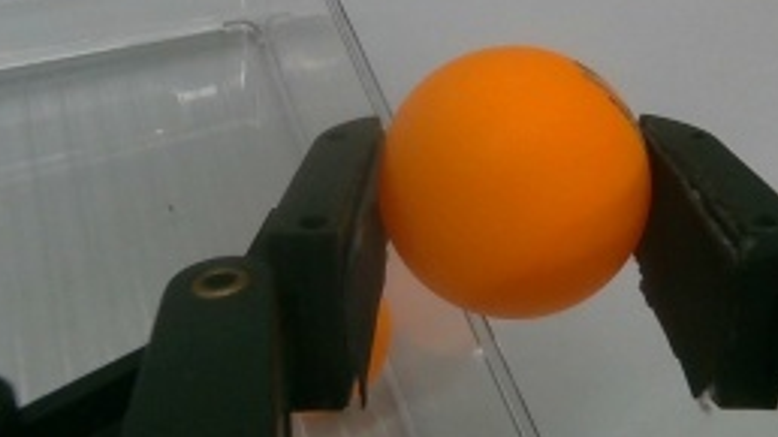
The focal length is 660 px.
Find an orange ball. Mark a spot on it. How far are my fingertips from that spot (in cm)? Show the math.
Where the fingertips would meet: pixel (502, 172), depth ≈ 11.4 cm
Orange ball: pixel (514, 170), depth ≈ 7.1 cm
Forward = object depth − fingertip depth = 7.1 − 11.4 = -4.3 cm
Right of the fingertips ≈ -0.2 cm
Down from the fingertips ≈ -0.3 cm
Straight-line distance = √(forward² + right² + down²) = √((-4.3)² + (-0.2)² + (-0.3)²) = 4.3 cm
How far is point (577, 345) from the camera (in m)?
0.210
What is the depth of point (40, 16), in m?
0.232
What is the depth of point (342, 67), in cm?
24.8
